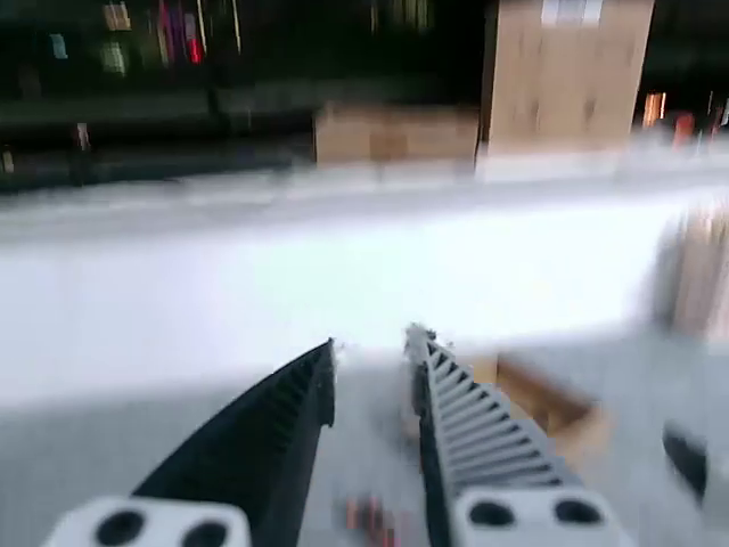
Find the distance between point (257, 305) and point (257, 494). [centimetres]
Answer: Taking depth into account, point (257, 305) and point (257, 494) are 55.9 centimetres apart.
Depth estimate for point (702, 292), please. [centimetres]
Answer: The distance between the lens and point (702, 292) is 67.3 centimetres.
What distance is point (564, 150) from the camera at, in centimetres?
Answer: Seen from the camera, point (564, 150) lies at a depth of 59.9 centimetres.
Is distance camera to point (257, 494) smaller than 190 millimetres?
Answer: yes
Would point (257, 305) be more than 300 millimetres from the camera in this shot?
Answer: yes
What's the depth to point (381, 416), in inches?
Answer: From the lens, point (381, 416) is about 22.0 inches away.
